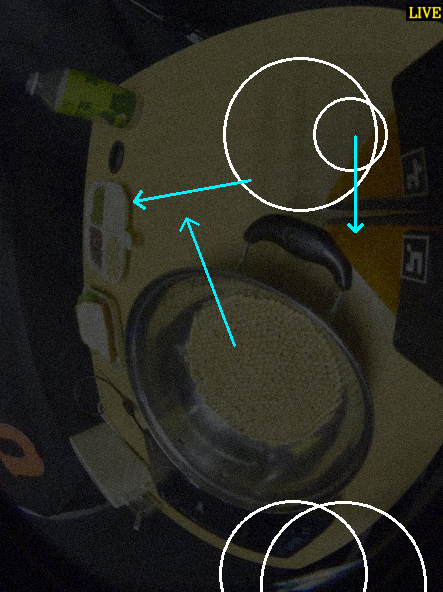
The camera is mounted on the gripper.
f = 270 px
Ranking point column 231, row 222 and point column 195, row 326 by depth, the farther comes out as point column 195, row 326.
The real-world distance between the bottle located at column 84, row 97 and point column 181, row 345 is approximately 34.4 cm.
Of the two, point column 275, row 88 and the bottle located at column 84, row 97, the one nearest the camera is point column 275, row 88.
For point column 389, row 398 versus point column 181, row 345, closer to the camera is point column 389, row 398.
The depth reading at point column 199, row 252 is 29.0 cm.
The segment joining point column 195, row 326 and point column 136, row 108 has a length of 31.4 cm.
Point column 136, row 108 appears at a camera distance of 28.6 cm.
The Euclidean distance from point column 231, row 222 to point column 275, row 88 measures 14.3 cm.
